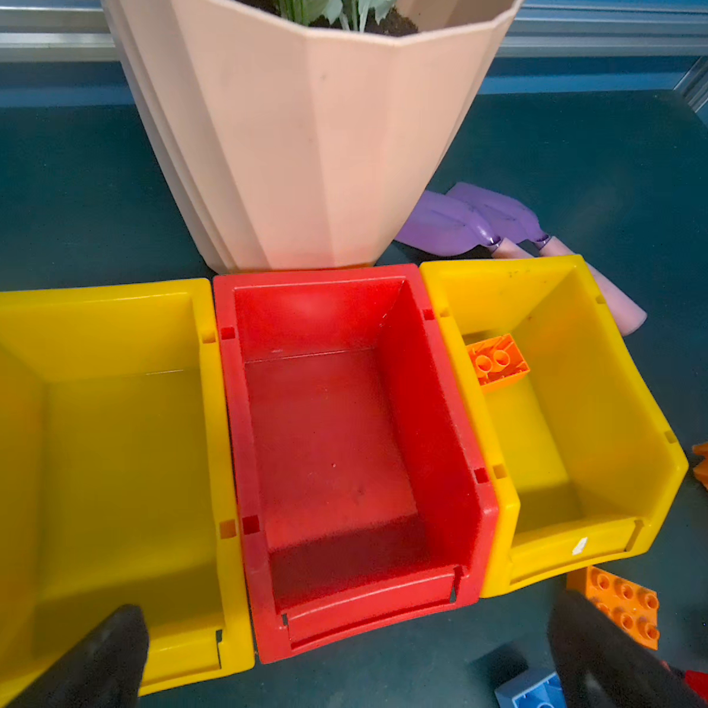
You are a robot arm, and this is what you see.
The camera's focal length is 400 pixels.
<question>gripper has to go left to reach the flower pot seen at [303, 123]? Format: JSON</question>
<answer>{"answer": true}</answer>
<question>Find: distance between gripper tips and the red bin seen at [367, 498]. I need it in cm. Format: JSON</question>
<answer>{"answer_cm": 16.6}</answer>
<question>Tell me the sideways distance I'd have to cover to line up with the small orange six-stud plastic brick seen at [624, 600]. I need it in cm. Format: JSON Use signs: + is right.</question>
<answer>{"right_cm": 17.6}</answer>
